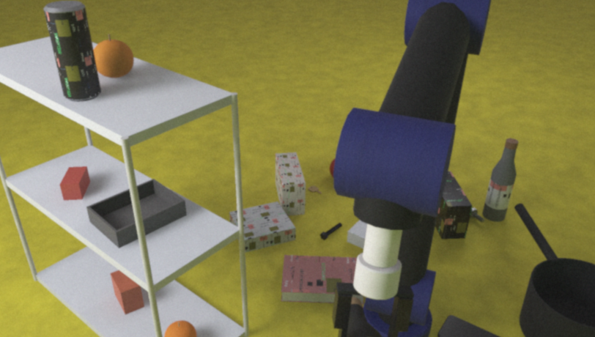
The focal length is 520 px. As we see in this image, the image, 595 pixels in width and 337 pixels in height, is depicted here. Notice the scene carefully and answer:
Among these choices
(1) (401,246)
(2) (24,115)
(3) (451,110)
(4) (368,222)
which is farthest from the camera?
(2) (24,115)

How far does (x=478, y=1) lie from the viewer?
0.78m

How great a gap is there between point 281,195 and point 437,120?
2.693ft

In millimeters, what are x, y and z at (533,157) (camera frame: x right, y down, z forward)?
(779, -35, 1730)

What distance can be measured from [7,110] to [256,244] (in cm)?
128.5

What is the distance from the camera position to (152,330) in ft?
3.47

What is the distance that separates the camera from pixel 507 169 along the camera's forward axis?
1.34 metres

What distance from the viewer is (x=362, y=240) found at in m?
1.30

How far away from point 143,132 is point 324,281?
0.62 metres

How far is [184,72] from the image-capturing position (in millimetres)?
2369

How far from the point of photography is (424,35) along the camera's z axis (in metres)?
0.73

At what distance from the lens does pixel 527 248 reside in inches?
52.05

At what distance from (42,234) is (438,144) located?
114.4 cm

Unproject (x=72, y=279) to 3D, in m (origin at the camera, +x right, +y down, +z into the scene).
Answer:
(-0.509, 0.251, 1.181)

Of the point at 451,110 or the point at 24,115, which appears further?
the point at 24,115

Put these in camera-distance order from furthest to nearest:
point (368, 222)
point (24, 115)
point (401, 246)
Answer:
point (24, 115), point (401, 246), point (368, 222)

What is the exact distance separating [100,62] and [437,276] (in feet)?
2.84

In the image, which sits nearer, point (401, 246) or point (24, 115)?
point (401, 246)

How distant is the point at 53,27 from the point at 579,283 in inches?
44.10

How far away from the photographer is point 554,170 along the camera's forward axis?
5.452ft

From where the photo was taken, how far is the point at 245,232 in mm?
1299

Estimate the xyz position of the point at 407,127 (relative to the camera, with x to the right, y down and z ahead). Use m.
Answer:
(0.121, -0.045, 0.575)
